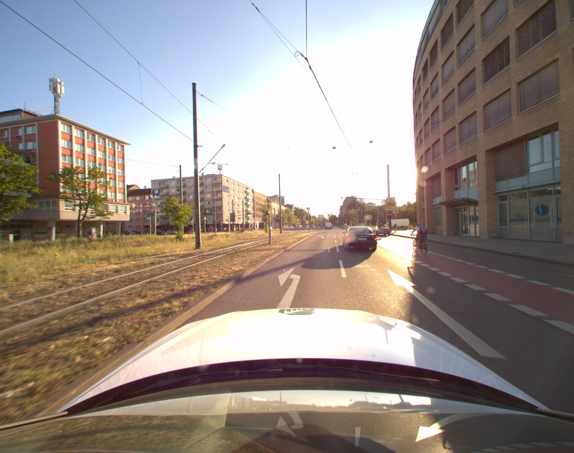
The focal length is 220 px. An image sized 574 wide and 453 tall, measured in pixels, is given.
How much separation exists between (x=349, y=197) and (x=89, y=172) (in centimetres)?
4702

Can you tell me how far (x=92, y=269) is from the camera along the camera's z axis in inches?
338

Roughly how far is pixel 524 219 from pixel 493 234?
2.24 m

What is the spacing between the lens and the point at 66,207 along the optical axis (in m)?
46.7

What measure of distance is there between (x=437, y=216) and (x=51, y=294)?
104ft

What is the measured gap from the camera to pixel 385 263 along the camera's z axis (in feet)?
27.6

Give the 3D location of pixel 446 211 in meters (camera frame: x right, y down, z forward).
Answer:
(16.45, -1.49, 22.08)

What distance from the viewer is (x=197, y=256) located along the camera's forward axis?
11.7 m

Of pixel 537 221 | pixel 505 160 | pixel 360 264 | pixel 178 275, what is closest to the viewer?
pixel 178 275

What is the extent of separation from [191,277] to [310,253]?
6.75 m

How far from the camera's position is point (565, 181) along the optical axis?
454 inches

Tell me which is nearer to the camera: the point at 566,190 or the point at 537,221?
the point at 566,190

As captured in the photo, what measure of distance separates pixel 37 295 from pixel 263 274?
5.38m

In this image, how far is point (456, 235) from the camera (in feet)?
67.8

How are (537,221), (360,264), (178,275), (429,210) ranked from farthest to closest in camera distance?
(429,210) → (537,221) → (360,264) → (178,275)

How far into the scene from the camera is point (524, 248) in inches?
430

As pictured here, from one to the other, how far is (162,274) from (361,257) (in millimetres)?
8049

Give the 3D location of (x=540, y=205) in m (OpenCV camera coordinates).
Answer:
(16.10, -1.31, 13.45)

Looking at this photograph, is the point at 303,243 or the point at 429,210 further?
the point at 429,210

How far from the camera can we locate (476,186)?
18.6m

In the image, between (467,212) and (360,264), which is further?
(467,212)

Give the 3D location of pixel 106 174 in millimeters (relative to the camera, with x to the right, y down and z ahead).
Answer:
(-34394, -9768, 43145)

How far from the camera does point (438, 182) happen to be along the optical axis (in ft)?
82.6
